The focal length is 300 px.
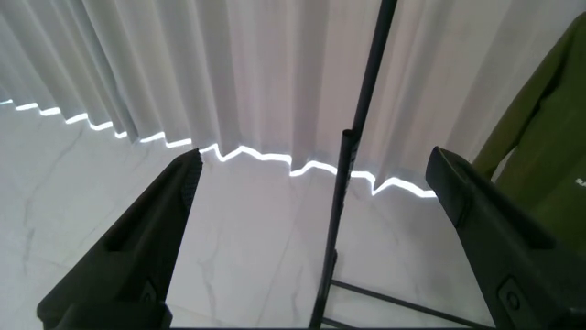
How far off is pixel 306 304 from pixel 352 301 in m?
0.170

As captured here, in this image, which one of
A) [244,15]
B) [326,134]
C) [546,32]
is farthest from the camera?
[326,134]

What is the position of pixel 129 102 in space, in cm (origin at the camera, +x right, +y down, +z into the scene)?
(-83.7, -33.7, 154.5)

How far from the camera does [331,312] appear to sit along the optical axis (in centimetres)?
103.5

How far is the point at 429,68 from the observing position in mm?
1055

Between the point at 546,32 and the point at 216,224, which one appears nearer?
the point at 546,32

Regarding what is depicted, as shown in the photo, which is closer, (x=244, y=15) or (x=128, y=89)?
(x=244, y=15)

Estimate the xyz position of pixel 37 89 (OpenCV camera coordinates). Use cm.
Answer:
(-145.2, -44.6, 169.6)

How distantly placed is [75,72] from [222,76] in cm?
83.6

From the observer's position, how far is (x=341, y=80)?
1.205m

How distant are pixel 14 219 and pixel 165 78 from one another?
2.999 ft

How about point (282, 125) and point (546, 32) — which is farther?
point (282, 125)

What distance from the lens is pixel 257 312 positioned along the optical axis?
103.4 cm

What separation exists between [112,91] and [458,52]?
156.3 centimetres

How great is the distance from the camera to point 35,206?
1355 millimetres

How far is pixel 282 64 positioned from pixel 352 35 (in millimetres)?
299

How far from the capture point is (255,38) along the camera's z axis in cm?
116.4

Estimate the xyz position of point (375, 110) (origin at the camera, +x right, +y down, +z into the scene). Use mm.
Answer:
(362, -233, 1232)

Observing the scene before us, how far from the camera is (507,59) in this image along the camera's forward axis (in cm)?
96.3

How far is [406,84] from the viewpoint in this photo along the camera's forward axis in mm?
1090

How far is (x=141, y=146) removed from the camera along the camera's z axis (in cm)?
166.4

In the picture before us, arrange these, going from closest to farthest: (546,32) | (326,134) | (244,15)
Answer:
(546,32) → (244,15) → (326,134)

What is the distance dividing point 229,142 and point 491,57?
46.35 inches
